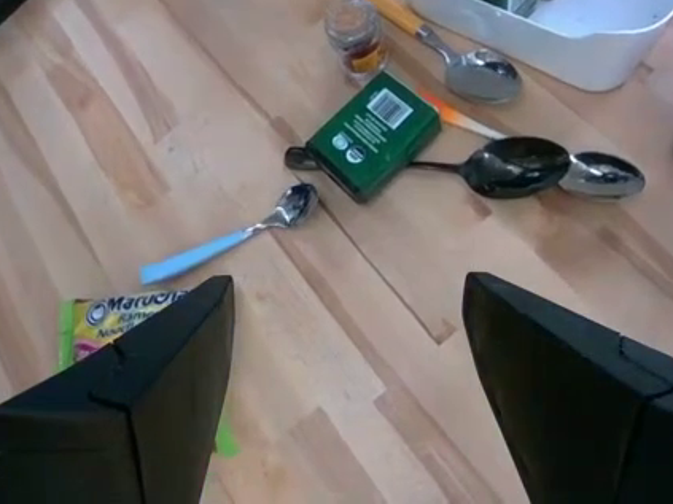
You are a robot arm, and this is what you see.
Carrying the green packet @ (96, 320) to the green box @ (382, 129) means a horizontal move to the right in the frame.
Toward the green packet, the green box @ (382, 129) must move in the image in this vertical direction: down.
